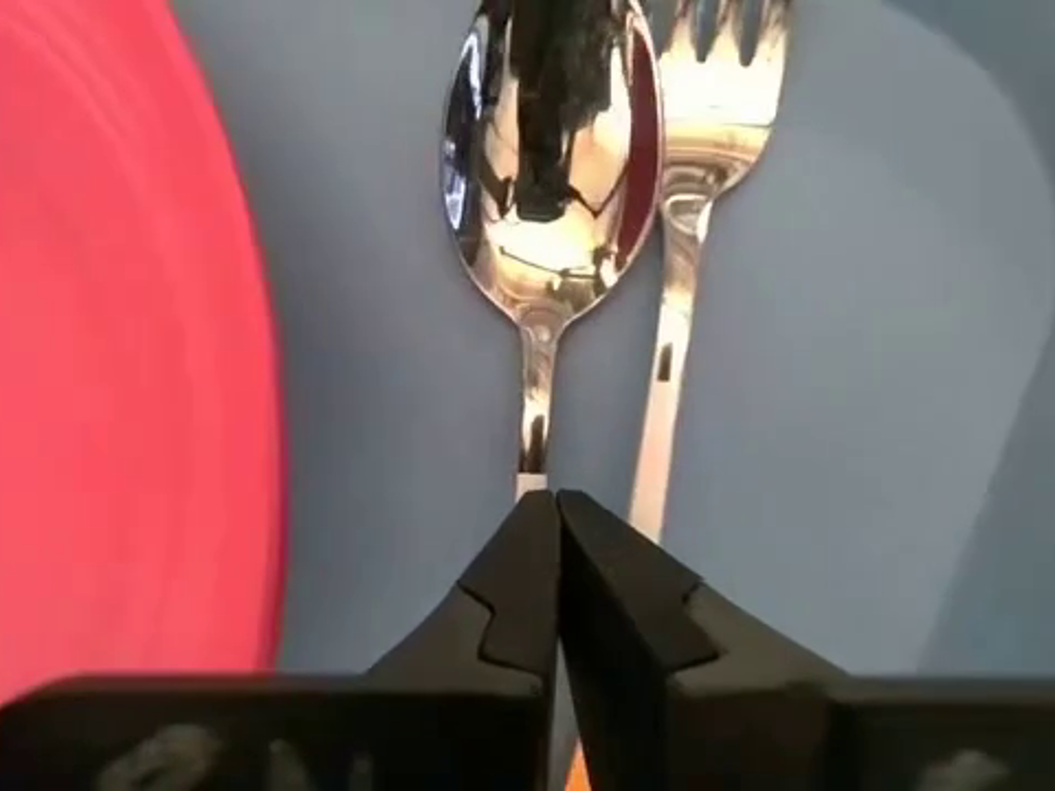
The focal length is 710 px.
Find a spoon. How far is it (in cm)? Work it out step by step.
Position in the image: (550, 141)
Endpoints: (458, 248), (638, 248)
Apparent size = 638 - 458 = 180 px
Actual size ~ 2.9 cm
Distance from the camera = focal length * actual size / apparent size = 710 * 2.9 / 180 = 11.4 cm
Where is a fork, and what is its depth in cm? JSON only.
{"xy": [722, 88], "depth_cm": 11.5}
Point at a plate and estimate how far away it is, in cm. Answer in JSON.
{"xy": [38, 539], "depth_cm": 12.1}
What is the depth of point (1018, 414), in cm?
11.0
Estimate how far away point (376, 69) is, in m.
0.125
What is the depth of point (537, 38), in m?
0.110
